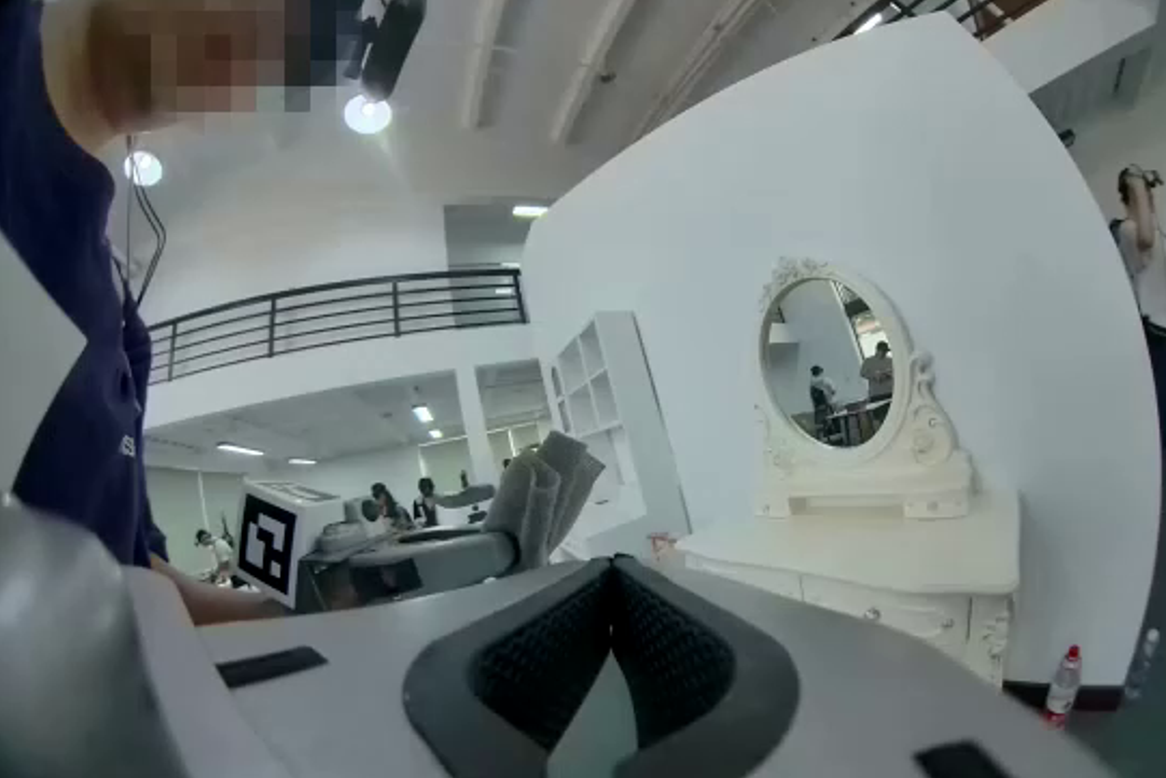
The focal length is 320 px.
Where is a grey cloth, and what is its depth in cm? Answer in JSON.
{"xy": [542, 494], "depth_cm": 19.3}
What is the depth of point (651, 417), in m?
1.768
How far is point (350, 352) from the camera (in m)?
2.764
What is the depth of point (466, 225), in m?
4.047
